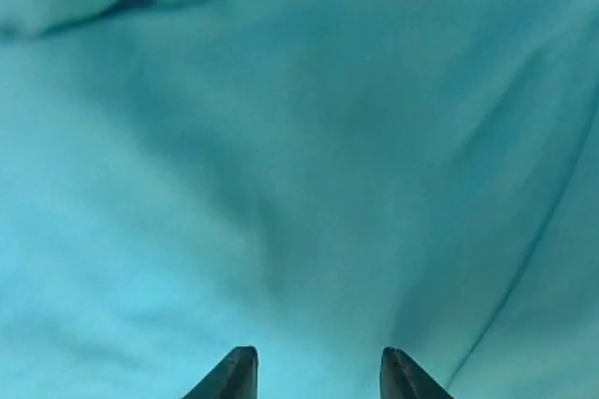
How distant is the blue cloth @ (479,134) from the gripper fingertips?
About 6.4 cm
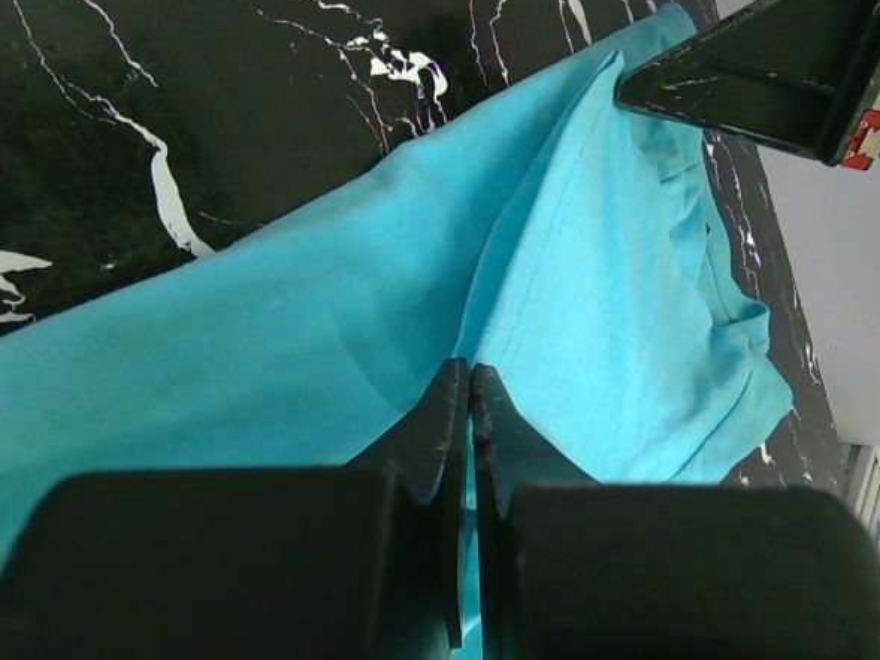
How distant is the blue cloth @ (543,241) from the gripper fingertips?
About 6.7 cm
